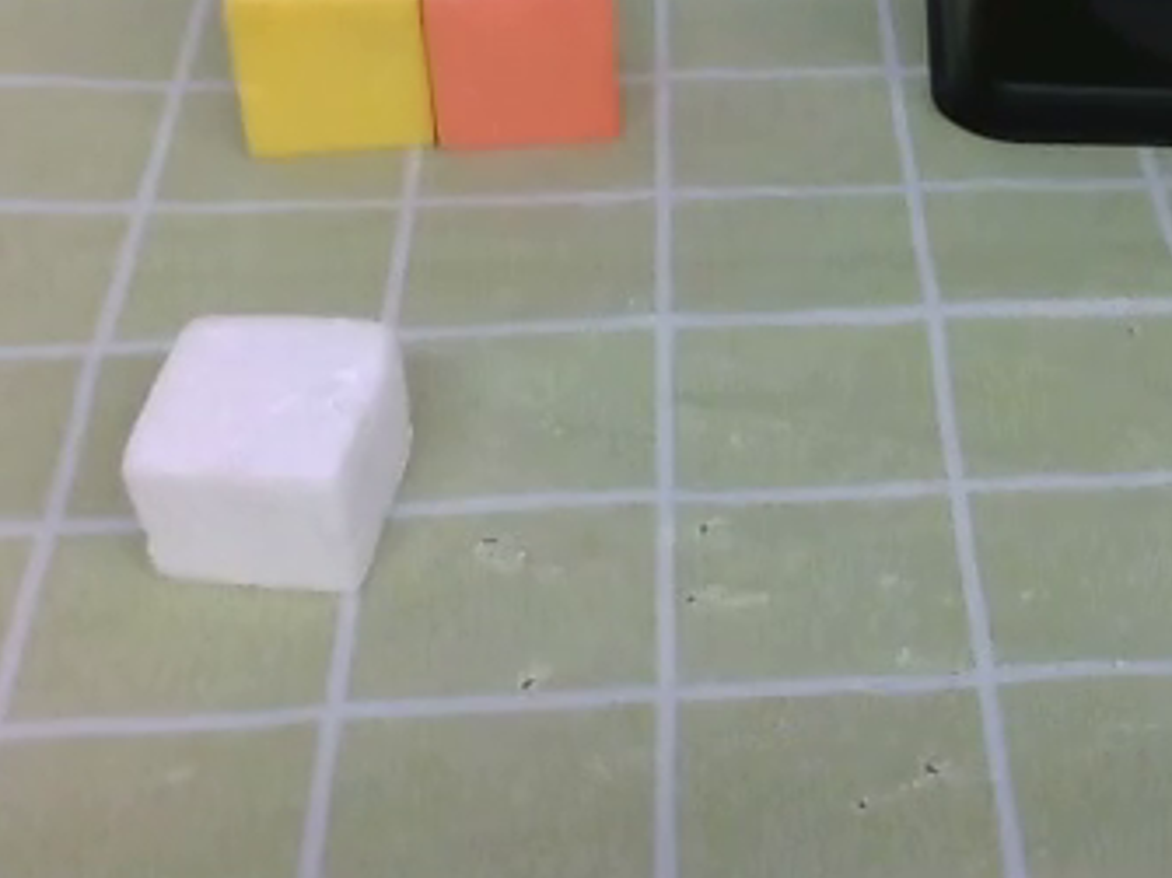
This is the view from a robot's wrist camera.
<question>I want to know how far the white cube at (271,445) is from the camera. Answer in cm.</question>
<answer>33.4</answer>
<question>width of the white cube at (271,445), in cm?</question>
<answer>4.5</answer>
